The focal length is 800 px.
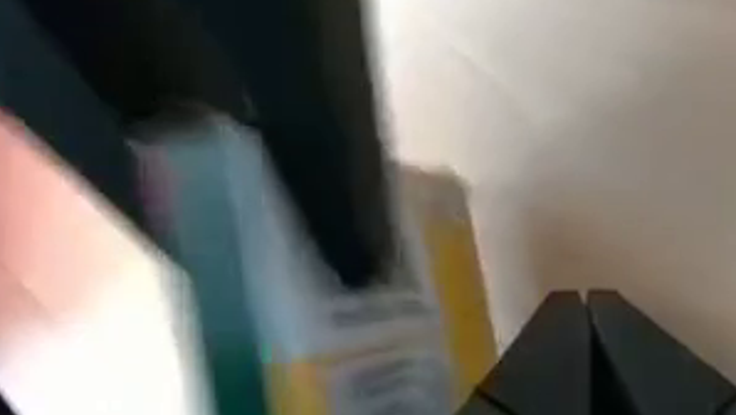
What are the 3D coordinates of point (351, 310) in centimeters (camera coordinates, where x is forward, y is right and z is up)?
(8.3, -0.1, -1.0)

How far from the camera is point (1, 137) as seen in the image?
12.77 inches

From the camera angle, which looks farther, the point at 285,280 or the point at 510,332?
the point at 510,332

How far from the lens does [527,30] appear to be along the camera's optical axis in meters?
0.140

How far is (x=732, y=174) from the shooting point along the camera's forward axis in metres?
0.111

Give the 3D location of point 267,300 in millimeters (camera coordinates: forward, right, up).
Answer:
(75, -9, -8)

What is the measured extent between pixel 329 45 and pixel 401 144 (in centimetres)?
8.7

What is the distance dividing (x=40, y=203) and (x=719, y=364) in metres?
0.247

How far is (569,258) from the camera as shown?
0.435 feet

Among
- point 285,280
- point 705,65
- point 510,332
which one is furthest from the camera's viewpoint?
point 510,332

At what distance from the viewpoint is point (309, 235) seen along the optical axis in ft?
0.266

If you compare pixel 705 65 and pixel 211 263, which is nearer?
pixel 211 263

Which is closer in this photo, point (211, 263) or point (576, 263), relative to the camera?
point (211, 263)

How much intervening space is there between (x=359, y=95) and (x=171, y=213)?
0.071ft

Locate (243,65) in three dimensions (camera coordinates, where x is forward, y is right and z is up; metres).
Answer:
(0.077, -0.011, 0.013)

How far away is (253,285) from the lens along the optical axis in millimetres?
76

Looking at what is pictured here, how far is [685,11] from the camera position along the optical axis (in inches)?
4.61

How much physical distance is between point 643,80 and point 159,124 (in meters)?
0.076

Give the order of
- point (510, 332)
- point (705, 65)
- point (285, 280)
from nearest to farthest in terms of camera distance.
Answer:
point (285, 280) < point (705, 65) < point (510, 332)

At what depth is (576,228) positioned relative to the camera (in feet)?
0.431

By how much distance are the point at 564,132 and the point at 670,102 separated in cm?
2.0

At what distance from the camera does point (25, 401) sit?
30.2 centimetres
